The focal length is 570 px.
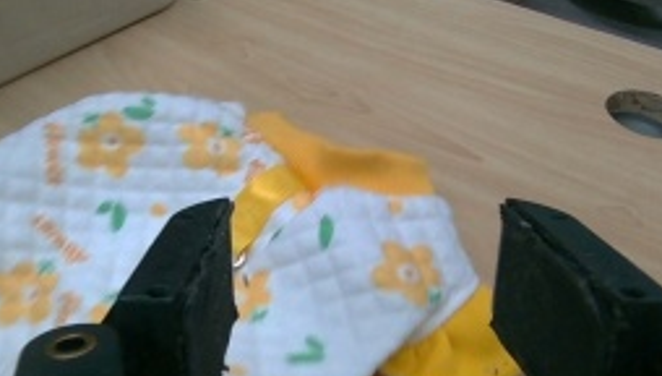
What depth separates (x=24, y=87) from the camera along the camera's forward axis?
13.73 inches

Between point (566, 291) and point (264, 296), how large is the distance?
15.8 centimetres

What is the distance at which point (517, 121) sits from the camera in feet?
1.101

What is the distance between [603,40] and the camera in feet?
1.337

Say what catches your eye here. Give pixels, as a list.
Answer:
- cloth [157, 220]

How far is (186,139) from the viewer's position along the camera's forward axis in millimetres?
263

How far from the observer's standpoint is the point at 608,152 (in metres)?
0.316

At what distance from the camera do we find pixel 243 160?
265 mm

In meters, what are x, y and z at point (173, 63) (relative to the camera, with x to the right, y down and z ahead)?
(-0.104, -0.081, 0.373)

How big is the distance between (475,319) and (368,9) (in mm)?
286

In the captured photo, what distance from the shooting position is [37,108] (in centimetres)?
33.4

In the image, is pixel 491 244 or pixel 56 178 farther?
pixel 491 244

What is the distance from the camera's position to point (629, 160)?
31.2 centimetres

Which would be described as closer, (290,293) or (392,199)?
(290,293)

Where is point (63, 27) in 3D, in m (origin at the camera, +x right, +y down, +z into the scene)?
(-0.171, -0.103, 0.361)

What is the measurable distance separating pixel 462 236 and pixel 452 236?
0.031 meters

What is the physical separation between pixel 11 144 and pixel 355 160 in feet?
0.491

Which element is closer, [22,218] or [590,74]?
[22,218]
